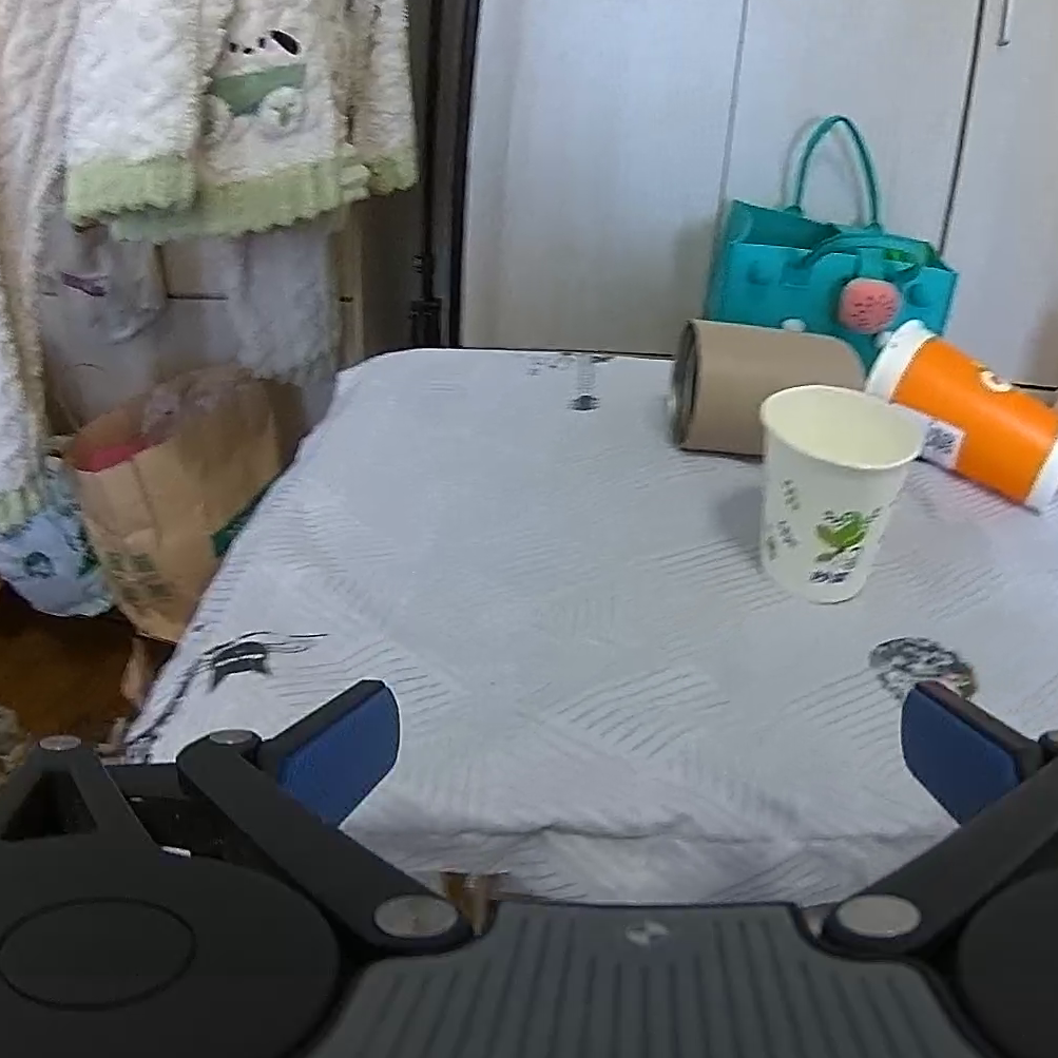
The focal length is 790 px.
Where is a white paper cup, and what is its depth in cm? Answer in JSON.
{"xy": [840, 469], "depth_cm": 30.7}
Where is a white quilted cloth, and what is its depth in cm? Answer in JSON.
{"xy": [629, 717], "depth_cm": 27.8}
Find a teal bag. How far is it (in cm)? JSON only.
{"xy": [781, 265], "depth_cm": 88.2}
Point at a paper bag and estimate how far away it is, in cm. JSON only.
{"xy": [166, 507], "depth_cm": 88.6}
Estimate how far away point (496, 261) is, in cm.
103.2
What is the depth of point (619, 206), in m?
1.016
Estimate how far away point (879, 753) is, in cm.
27.5
